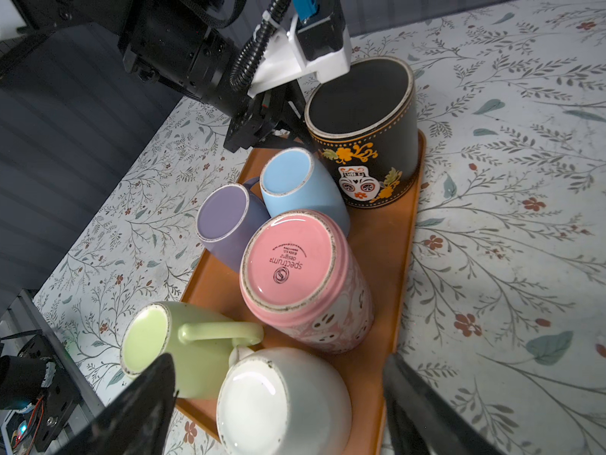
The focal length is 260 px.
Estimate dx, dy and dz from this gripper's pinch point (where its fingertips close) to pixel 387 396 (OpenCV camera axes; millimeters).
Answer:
(41, 9, 2)

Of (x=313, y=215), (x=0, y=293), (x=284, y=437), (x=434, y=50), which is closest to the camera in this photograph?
(x=284, y=437)

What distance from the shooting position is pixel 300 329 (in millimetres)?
170

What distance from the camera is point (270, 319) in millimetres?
167

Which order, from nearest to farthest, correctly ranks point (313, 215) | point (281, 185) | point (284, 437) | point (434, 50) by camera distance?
point (284, 437)
point (313, 215)
point (281, 185)
point (434, 50)

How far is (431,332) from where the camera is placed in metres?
0.24

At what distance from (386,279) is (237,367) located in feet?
0.54

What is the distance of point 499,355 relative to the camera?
21.7 cm

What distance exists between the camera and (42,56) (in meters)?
0.49

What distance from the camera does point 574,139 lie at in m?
0.28

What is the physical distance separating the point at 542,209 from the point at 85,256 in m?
0.73

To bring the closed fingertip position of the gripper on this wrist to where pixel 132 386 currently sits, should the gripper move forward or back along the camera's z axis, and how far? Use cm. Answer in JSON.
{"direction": "back", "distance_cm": 2.7}

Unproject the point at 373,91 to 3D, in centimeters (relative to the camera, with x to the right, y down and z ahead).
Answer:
(6.5, -12.0, 24.5)

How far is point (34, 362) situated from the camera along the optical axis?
0.35 m

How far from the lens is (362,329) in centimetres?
23.3

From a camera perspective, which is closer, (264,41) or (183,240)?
(264,41)

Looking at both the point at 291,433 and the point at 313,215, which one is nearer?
the point at 291,433

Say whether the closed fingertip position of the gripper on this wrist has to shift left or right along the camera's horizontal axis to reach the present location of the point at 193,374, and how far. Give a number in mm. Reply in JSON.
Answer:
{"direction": "left", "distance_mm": 87}

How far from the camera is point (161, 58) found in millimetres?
202

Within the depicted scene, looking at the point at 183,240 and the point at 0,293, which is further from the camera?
the point at 0,293

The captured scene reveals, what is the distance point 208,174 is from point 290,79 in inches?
12.39

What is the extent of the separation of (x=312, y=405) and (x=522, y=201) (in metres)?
0.26

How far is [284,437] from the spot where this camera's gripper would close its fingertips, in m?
0.08

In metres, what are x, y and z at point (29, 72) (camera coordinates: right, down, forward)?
(-0.583, -0.310, 0.481)

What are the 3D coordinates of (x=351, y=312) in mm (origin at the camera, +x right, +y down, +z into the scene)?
(34, 59, 194)

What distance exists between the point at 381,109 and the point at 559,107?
0.21 meters

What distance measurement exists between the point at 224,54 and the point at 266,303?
20.3 centimetres
